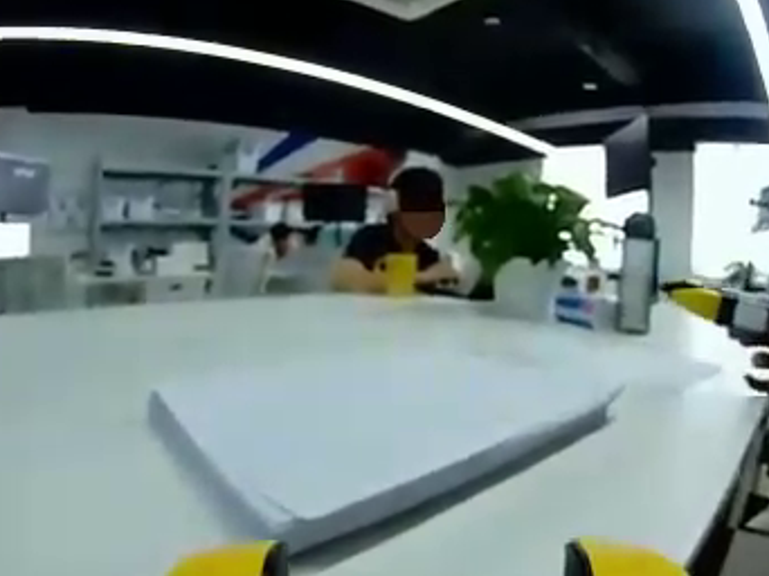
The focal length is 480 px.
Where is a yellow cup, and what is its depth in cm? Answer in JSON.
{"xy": [401, 268], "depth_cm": 136.0}
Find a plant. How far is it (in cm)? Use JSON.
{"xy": [516, 219], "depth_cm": 92.6}
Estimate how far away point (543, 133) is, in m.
5.56
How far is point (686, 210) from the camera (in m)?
4.90
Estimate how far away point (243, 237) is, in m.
5.10
